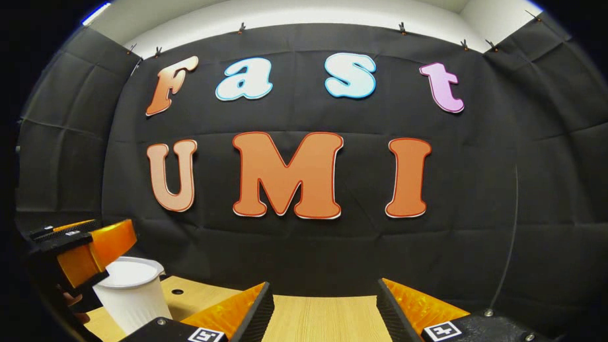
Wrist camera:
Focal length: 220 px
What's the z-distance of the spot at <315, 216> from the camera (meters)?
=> 0.619 meters
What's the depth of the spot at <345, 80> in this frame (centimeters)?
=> 64.4 centimeters
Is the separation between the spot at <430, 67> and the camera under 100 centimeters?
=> Yes
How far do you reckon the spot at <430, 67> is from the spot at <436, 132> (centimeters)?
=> 32.5 centimeters
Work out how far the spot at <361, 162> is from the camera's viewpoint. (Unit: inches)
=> 24.6 inches
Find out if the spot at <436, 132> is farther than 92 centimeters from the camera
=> No
